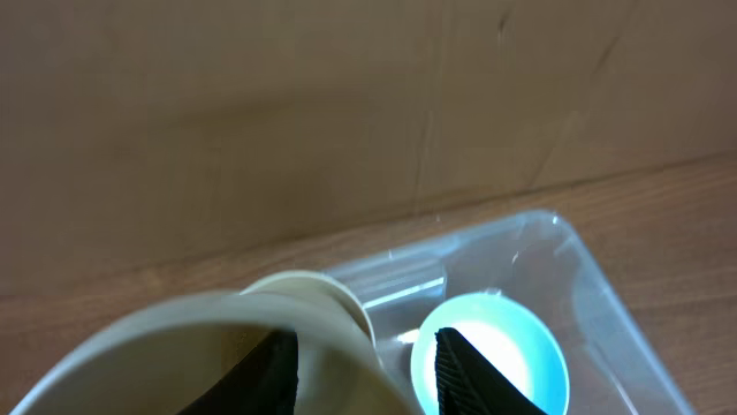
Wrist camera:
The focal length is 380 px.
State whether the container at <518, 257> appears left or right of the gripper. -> Right.
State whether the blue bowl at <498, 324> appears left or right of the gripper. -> Right.
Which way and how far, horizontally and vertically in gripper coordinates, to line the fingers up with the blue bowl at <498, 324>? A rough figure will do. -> Right: 11 cm, then down: 16 cm.
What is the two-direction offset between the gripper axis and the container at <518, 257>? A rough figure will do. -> Right: 12 cm, then down: 9 cm.
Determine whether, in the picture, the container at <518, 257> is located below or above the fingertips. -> Above.
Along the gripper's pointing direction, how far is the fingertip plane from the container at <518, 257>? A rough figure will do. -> 17 cm.
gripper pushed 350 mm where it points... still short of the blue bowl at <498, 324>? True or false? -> False.
